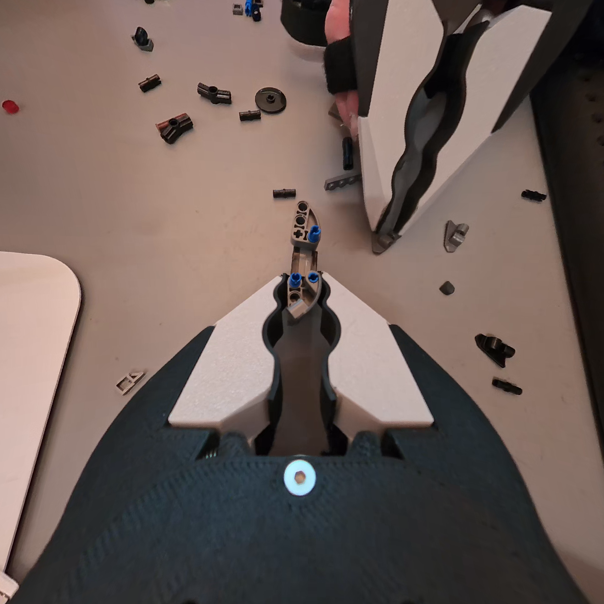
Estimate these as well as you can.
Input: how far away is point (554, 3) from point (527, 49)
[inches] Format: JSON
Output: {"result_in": 0.5}
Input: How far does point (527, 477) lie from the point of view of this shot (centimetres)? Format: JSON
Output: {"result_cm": 15.1}
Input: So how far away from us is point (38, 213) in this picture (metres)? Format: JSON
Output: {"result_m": 0.161}
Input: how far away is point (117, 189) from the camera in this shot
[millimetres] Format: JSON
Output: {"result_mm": 170}
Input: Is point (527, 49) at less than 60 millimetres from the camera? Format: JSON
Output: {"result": false}
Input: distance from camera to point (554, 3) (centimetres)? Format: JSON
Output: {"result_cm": 9.8}
